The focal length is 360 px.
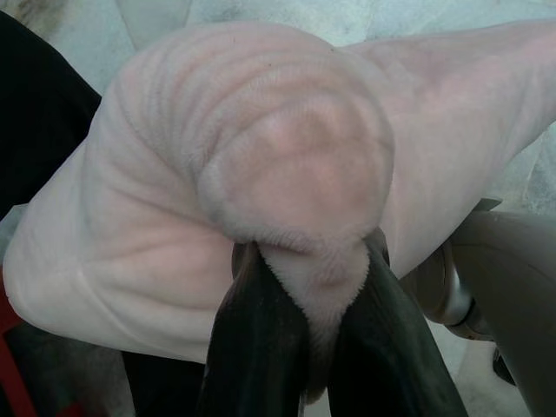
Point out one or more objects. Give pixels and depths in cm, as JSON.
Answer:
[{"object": "pale pink pillow", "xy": [261, 157], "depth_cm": 6.1}]

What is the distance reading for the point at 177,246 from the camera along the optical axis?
12.2 centimetres

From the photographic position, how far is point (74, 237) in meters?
0.15

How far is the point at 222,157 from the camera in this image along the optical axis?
0.07 meters

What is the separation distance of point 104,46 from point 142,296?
2.496 feet

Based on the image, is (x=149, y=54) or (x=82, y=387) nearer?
(x=149, y=54)

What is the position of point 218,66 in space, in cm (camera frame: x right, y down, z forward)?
(-1.5, -3.4, 8.7)

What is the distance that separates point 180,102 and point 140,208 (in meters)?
0.05

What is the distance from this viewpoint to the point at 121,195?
0.12m

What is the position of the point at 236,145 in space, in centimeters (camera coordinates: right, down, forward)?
(-0.8, -1.1, 6.4)

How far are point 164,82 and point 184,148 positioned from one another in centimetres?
2.5

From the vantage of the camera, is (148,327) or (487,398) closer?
(148,327)

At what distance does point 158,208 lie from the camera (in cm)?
12.2

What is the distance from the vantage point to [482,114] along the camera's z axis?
17.2cm

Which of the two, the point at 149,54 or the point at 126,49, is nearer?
the point at 149,54

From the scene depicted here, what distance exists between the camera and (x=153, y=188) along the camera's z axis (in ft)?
0.39

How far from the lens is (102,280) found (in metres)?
0.13

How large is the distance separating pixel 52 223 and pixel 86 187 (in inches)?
1.77
